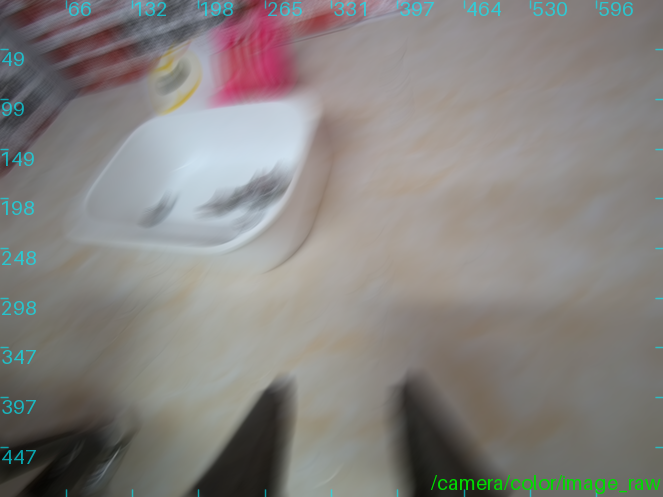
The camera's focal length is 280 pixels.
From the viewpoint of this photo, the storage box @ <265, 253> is 24 centimeters away.
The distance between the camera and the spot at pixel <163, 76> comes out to 37 centimeters.
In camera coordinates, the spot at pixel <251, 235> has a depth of 21 centimeters.
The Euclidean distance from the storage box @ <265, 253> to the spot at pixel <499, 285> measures 18 centimeters.
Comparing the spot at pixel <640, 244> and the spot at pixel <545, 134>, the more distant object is the spot at pixel <545, 134>.
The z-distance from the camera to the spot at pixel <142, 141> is 34 centimeters.
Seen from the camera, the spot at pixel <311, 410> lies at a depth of 20 centimeters.
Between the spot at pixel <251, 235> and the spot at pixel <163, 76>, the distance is 31 centimeters.
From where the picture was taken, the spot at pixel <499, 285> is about 21 centimeters away.
